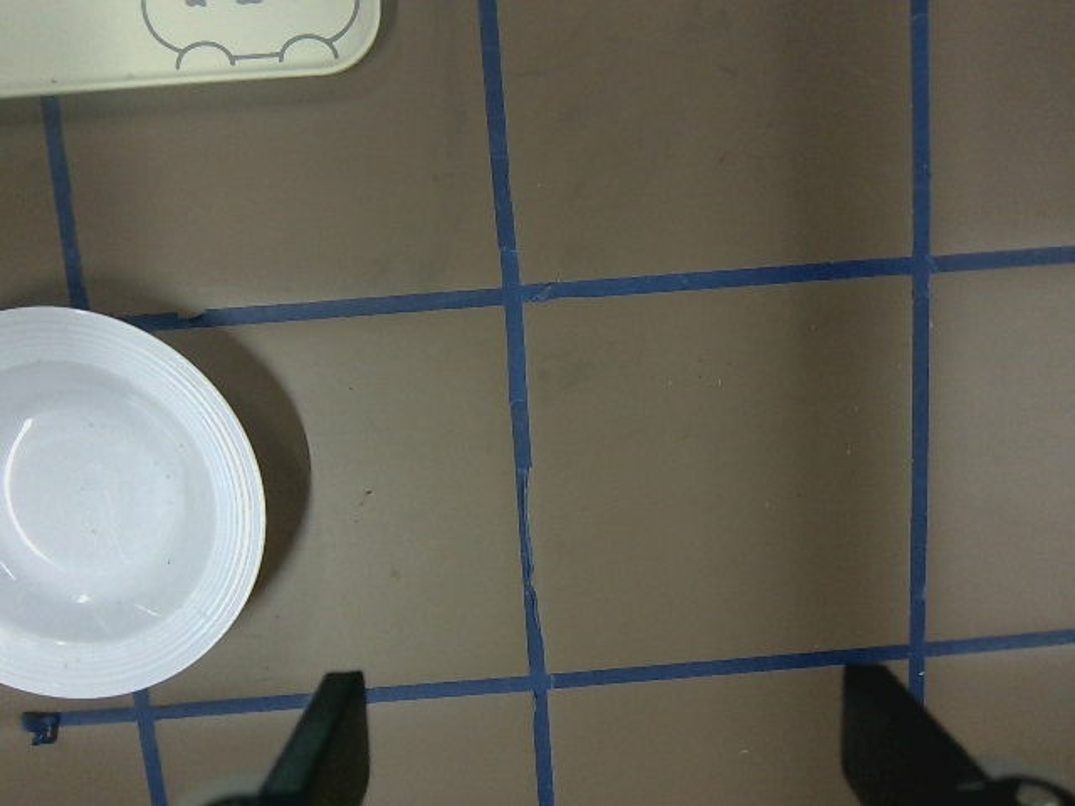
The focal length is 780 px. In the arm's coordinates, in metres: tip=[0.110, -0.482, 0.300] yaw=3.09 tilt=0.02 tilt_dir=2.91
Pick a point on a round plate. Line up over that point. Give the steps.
Round plate: at (131, 507)
Spot straight below the gripper: (554, 451)
Gap right in the image: about -0.250 m
Gap up in the image: about -0.027 m
Image right, in the arm's axes = (cos(yaw), sin(yaw)) = (cos(3.09), sin(3.09)) = (-0.999, 0.052)
Image up, in the arm's axes = (-sin(yaw), cos(yaw)) = (-0.052, -0.999)
Move = gap right * image right + gap up * image up = -0.250 * (-0.999, 0.052) + (-0.027) * (-0.052, -0.999) = (0.251, 0.014) m
Target = tip + move = (0.110, -0.482) + (0.251, 0.014) = (0.361, -0.468) m
Length of the move = sqrt(0.251^2 + 0.014^2) = 0.251 m
Lined up to begin with (within 0.02 m)? 0.251 >= 0.02, so no
